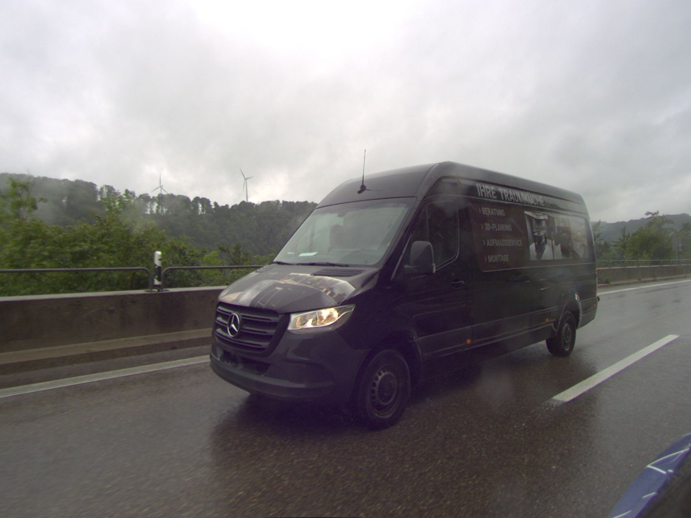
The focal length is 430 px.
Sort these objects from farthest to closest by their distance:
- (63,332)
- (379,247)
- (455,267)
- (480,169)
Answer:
(63,332), (480,169), (455,267), (379,247)

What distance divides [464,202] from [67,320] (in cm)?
577

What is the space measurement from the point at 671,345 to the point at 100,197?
52.2ft

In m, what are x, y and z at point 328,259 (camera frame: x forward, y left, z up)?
(4.49, 0.18, 0.00)

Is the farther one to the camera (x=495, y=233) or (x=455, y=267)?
(x=495, y=233)

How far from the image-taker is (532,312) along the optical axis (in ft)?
19.2

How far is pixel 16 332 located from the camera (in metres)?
5.66

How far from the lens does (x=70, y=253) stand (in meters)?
11.1

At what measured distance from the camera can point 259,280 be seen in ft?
14.8

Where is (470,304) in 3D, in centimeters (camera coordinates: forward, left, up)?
(469, -133, -46)

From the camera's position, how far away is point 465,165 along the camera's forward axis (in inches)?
194

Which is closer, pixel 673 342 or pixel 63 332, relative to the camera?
pixel 63 332

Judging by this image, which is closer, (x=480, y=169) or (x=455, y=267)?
(x=455, y=267)

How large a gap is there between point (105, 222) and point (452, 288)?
1107cm

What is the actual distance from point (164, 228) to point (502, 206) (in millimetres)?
13176

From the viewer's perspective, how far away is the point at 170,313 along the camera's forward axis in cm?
720

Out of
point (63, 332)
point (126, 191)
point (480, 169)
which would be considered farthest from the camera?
point (126, 191)

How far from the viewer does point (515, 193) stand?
577cm

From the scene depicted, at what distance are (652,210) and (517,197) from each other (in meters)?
66.0

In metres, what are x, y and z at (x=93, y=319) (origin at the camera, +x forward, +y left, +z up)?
(6.33, 3.86, -0.89)

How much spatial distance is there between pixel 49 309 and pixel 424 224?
5374 millimetres

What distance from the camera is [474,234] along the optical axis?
4.91m

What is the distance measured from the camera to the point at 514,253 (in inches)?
218
